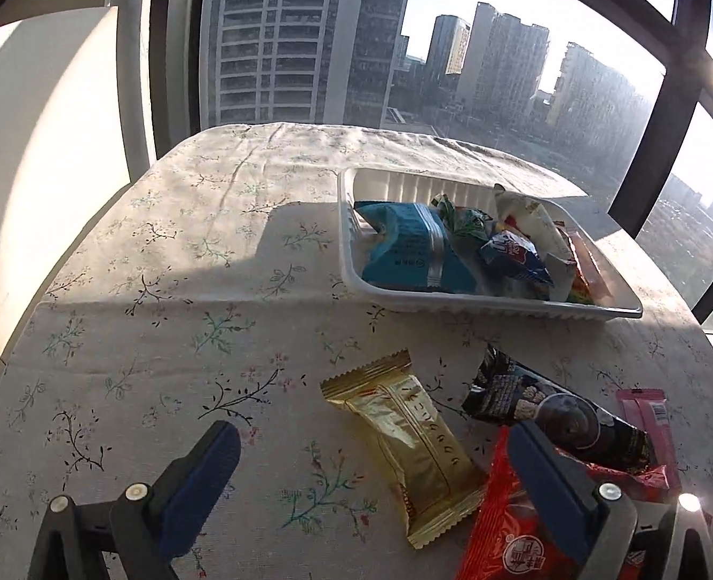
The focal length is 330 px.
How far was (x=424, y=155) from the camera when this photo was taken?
0.484 m

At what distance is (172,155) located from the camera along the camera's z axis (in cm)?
41.3

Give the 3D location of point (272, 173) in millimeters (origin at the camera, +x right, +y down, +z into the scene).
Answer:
(-100, -141, 366)

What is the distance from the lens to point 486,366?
0.165m

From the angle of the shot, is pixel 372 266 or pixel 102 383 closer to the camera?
pixel 102 383

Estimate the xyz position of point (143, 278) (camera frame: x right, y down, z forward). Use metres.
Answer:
(-0.166, -0.014, 0.216)

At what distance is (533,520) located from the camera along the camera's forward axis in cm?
9.2

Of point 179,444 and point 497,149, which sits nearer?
point 179,444

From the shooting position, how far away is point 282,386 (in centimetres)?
16.6

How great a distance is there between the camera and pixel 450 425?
158mm

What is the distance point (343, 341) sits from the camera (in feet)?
0.634

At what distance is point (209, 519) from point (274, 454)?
46 mm

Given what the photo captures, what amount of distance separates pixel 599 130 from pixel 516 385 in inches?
31.89

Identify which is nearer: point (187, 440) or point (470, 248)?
point (187, 440)

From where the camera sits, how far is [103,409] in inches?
5.34

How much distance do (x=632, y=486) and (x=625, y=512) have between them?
7.3cm

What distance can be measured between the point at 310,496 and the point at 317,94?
65.2 cm

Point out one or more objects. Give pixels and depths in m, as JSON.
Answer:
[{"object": "round table", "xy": [158, 305], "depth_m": 0.197}, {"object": "pink packet", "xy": [644, 418], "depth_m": 0.148}, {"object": "white tray", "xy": [484, 302], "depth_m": 0.191}, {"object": "gold packet", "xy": [415, 450], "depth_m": 0.127}, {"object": "red packet", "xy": [512, 535], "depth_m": 0.092}, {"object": "black packet", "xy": [554, 413], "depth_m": 0.132}]
